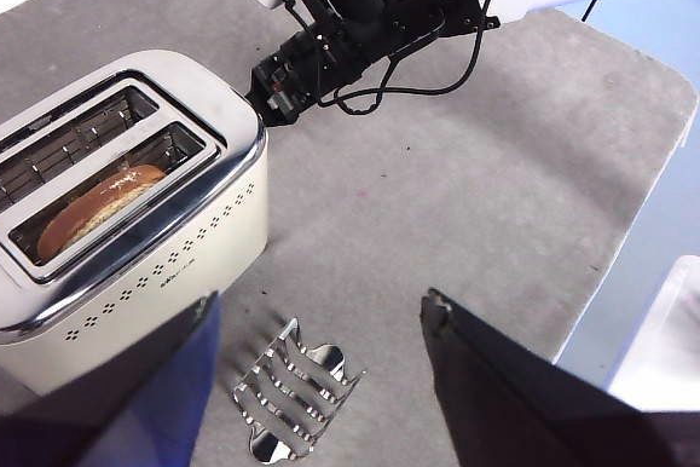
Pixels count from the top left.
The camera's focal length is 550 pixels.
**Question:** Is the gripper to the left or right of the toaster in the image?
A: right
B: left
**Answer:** A

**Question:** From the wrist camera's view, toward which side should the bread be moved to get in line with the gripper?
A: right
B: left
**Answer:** A

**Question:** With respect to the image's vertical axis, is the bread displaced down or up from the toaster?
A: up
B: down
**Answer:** A

